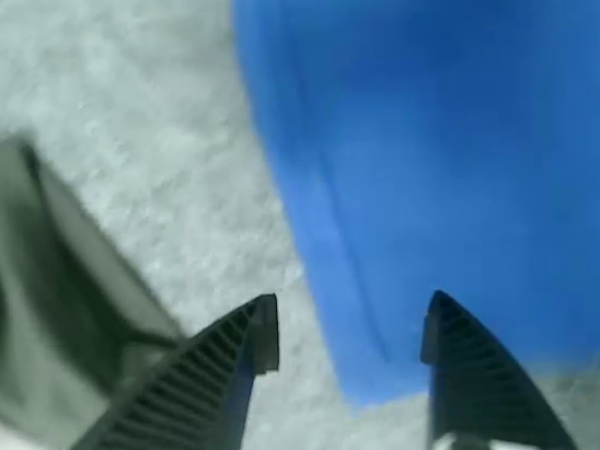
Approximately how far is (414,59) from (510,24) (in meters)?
0.030

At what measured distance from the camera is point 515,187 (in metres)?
0.165

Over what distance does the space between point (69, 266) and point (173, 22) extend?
8.5 cm

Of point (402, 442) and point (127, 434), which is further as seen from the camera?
point (402, 442)

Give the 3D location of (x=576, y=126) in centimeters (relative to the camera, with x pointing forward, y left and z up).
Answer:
(15.8, -8.7, 3.1)

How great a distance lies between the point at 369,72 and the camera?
154 millimetres

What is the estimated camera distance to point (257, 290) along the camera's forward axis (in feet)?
0.579

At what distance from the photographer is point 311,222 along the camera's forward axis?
16.7cm

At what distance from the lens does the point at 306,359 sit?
190mm

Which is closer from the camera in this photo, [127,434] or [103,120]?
[127,434]

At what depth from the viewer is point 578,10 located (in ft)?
0.487

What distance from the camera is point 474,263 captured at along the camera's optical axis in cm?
17.3

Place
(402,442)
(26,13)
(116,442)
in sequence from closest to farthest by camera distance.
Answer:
(116,442) → (26,13) → (402,442)

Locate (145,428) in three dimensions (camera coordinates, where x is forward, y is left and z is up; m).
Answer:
(0.086, 0.026, -0.035)

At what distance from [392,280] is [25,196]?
0.122 m

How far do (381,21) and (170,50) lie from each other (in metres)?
0.064

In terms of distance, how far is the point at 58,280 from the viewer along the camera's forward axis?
0.162 m

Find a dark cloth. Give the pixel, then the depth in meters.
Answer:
[33,289], 0.157 meters
